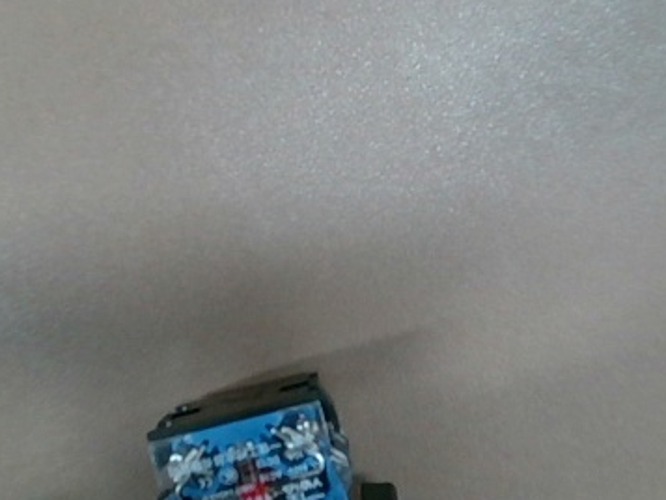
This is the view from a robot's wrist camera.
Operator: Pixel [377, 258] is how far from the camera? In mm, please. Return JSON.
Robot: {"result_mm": 158}
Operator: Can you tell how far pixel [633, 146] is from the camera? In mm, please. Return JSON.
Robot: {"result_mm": 157}
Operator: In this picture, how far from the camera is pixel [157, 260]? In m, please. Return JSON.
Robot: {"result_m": 0.16}
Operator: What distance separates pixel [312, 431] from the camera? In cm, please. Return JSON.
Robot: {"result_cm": 13}
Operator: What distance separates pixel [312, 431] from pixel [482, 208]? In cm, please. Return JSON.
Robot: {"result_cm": 6}
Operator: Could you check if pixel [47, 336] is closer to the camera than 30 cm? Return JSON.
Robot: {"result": true}
